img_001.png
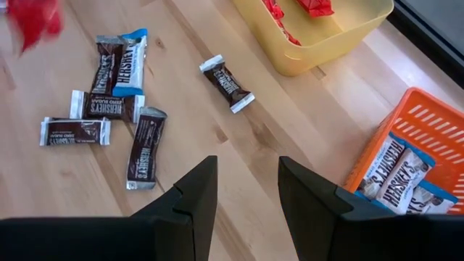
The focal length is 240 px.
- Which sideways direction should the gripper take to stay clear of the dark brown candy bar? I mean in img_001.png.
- Right.
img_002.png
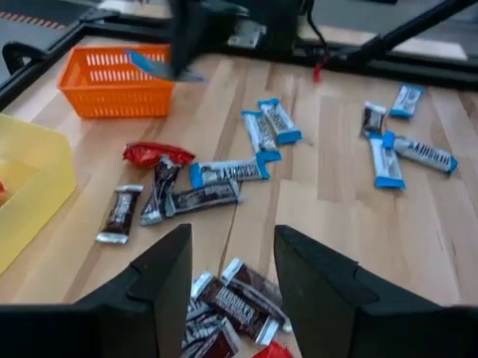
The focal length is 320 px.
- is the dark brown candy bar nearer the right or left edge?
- Left.
